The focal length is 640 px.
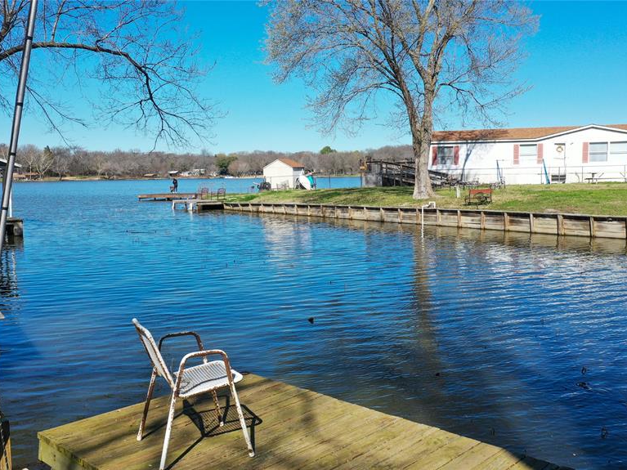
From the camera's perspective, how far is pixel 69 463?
5667 millimetres

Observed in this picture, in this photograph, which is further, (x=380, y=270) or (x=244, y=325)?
(x=380, y=270)

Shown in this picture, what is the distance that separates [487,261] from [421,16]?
21.0 meters

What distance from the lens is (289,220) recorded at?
143 feet

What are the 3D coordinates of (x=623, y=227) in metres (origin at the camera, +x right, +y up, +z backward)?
(13.47, 0.32, -28.24)

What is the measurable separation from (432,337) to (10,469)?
7897 mm

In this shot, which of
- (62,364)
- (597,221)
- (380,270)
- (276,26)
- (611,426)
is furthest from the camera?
(276,26)

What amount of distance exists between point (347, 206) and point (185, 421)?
3757 cm

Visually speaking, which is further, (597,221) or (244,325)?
(597,221)

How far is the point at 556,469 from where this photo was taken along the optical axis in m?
5.35

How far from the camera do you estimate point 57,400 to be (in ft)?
28.8

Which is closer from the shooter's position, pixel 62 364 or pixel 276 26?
pixel 62 364

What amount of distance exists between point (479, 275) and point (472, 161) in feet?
101

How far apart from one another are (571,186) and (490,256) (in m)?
19.5

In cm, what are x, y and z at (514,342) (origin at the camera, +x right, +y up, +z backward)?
(362, -194, -1161)

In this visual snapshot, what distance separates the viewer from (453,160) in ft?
163

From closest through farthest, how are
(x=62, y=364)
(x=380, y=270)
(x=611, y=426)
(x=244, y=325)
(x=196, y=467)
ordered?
(x=196, y=467), (x=611, y=426), (x=62, y=364), (x=244, y=325), (x=380, y=270)

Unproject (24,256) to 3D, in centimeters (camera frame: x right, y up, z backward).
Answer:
(-1196, -88, -2598)

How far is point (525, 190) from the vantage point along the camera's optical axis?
130ft

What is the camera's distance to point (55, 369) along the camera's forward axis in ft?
33.4

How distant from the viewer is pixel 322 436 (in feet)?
19.4

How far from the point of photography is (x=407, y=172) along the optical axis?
54051mm

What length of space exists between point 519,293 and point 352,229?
20.0m
